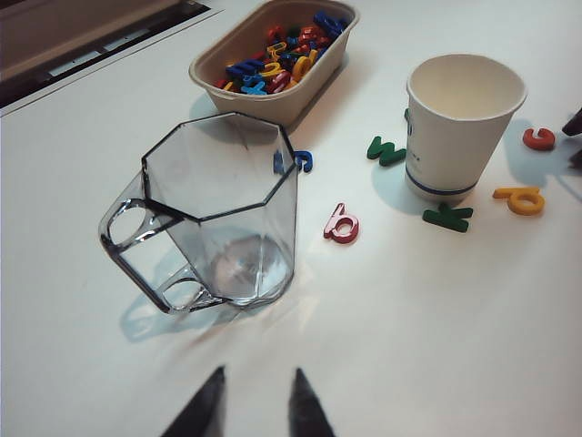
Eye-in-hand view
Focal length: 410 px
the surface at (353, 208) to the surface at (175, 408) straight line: 18 cm
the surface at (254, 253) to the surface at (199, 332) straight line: 8 cm
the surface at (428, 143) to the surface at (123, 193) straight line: 19 cm
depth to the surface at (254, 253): 22 cm
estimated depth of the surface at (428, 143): 27 cm
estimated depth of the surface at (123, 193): 21 cm
